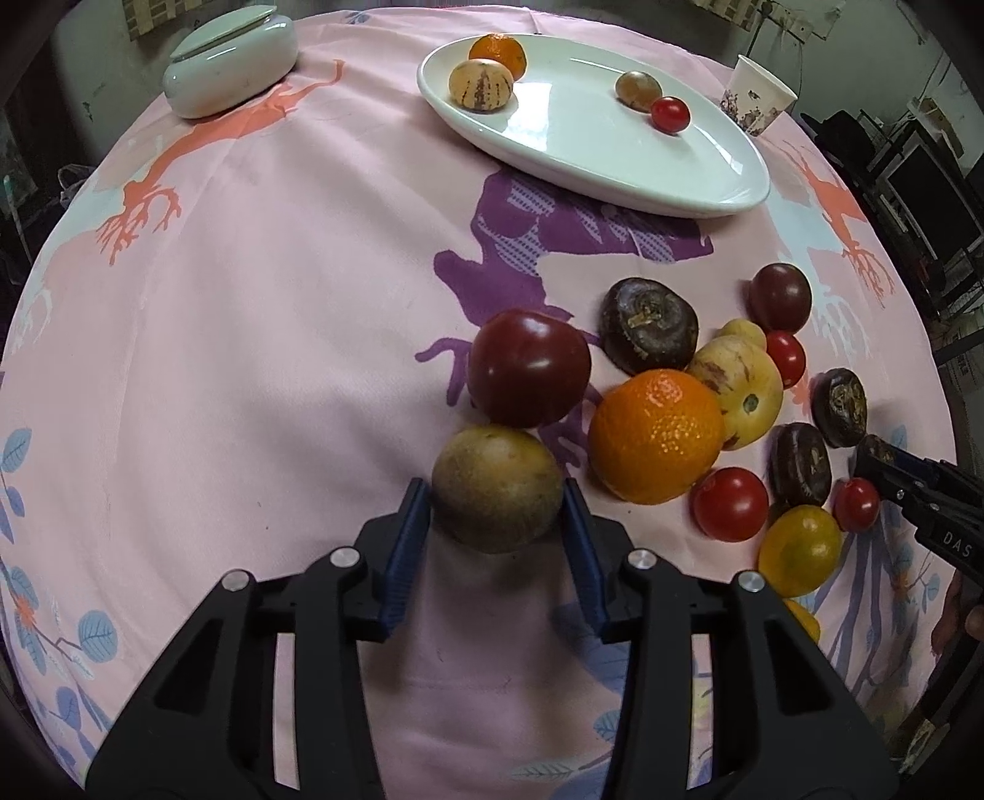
Of the pink cloth and the dark red tomato, the camera is closer to the dark red tomato.
The breadth of the round brown fruit is about 3.9 cm.
Measured from the camera, the closer of the round brown fruit and the white plate is the round brown fruit.
